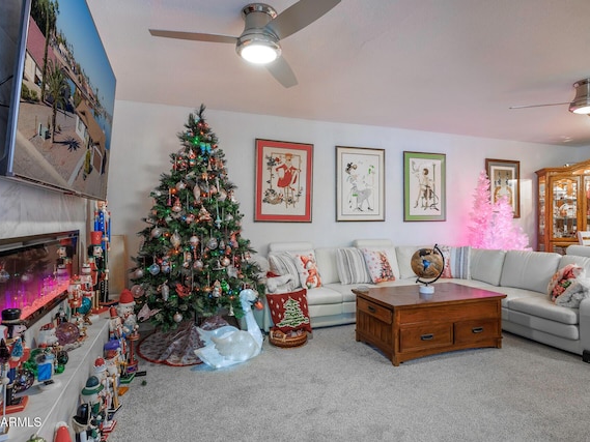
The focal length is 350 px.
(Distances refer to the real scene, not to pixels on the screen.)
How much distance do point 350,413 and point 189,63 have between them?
115 inches

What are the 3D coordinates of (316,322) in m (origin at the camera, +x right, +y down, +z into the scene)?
(0.24, 1.12, 3.89)

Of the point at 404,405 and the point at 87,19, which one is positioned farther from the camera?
the point at 404,405

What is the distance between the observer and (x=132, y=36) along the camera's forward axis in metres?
2.58

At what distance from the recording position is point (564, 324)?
3.07 m

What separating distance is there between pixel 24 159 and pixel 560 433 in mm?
2887

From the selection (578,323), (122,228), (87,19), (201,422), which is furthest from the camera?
(122,228)

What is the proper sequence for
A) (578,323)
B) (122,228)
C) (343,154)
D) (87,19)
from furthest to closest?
1. (343,154)
2. (122,228)
3. (578,323)
4. (87,19)

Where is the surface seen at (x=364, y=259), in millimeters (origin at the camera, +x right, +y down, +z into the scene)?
(879, 484, 4445)

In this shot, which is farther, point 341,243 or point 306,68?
point 341,243

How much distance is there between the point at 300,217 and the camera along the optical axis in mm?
4667

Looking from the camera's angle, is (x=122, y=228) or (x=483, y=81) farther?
(x=122, y=228)

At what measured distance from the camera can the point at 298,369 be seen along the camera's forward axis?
9.37ft

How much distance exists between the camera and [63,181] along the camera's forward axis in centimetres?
173

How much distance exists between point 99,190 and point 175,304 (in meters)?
1.13

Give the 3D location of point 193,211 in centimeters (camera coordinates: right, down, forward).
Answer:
(-90, -8, 316)

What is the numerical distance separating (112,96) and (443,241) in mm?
4826

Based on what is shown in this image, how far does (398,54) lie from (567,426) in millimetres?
2726

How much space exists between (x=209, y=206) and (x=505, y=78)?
297 centimetres

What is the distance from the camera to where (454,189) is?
5536 mm

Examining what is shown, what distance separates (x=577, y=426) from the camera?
6.59 feet

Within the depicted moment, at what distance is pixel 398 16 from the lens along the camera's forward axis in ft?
7.40

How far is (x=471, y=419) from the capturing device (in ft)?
6.88
